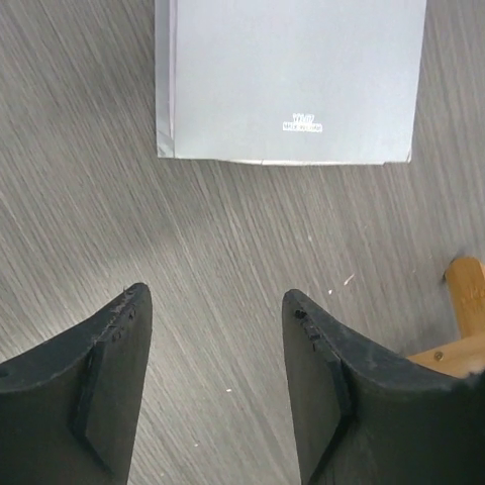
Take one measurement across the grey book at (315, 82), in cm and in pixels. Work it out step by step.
True span ≈ 15.7 cm
Edges: (157, 82), (417, 82)
Span in pixels = 417 - 157 = 260 px
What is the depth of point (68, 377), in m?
0.073
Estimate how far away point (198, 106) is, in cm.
21.6
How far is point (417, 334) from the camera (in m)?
0.366
